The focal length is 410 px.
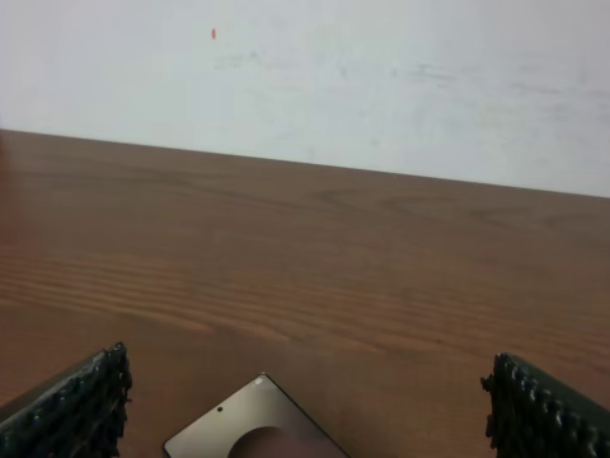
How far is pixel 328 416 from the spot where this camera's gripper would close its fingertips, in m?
0.194

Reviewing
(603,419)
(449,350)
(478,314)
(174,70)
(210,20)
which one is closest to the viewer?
(603,419)

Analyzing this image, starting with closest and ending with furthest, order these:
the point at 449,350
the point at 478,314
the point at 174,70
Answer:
the point at 449,350 → the point at 478,314 → the point at 174,70

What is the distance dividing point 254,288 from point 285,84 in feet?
1.035

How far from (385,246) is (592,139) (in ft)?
1.198

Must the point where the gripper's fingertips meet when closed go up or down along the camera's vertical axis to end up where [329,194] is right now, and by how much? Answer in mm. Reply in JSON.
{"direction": "up", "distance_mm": 80}

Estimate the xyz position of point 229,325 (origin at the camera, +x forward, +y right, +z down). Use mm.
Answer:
(332, -60, 77)

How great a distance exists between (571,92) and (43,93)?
29.01 inches

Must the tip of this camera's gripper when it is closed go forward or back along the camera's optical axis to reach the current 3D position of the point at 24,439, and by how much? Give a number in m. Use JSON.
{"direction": "back", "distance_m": 0.031}

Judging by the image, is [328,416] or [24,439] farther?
[328,416]

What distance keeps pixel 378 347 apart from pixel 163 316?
6.82 inches

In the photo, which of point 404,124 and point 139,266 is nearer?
point 139,266

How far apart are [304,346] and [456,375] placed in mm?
116

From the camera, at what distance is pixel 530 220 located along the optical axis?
519mm

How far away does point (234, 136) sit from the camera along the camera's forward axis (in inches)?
24.08

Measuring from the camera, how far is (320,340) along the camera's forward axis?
32.5 centimetres

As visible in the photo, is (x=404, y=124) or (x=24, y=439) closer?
(x=24, y=439)

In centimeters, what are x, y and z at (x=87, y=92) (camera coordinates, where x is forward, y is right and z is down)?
(60.1, -31.3, -19.7)

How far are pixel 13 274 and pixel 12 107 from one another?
1.268ft

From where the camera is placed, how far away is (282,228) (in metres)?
0.460

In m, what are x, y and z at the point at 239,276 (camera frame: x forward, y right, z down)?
(0.385, -0.060, 0.044)

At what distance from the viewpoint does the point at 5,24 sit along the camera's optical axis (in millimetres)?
564

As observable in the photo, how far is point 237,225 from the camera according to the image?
459 mm

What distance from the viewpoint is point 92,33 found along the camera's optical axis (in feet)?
1.827

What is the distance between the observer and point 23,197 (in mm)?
479

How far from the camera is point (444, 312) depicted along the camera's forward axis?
1.180 ft

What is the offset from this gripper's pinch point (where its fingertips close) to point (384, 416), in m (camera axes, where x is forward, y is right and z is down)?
(0.175, 0.050, 0.090)
